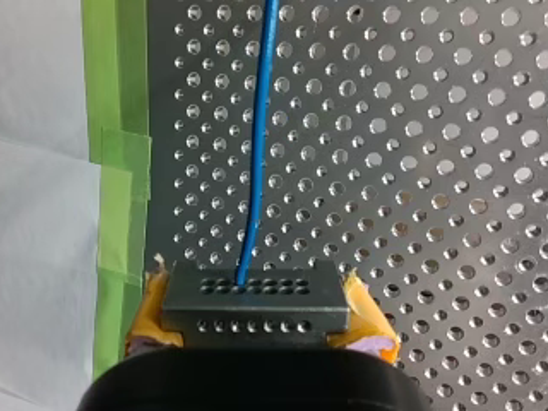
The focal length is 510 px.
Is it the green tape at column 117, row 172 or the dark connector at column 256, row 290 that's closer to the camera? The dark connector, by the look of it.
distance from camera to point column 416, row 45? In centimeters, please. Point column 416, row 45 sits about 29.2 centimeters away.
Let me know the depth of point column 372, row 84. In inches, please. Maybe 11.9 inches.
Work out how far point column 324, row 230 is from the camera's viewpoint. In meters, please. That's 0.331 meters.
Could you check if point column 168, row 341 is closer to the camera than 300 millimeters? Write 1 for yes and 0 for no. 1
